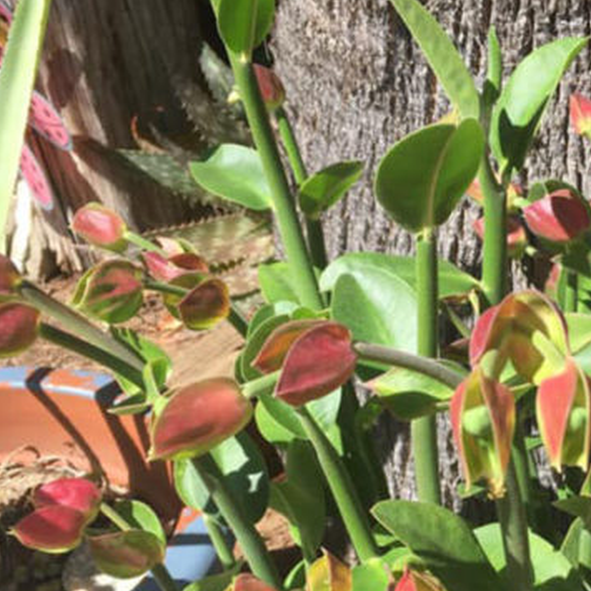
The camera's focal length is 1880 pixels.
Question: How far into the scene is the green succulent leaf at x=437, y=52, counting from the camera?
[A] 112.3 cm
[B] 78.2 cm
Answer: B

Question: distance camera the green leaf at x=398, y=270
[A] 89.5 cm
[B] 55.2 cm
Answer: A

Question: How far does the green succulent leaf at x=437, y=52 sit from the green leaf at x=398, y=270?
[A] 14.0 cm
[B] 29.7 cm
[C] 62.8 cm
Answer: A

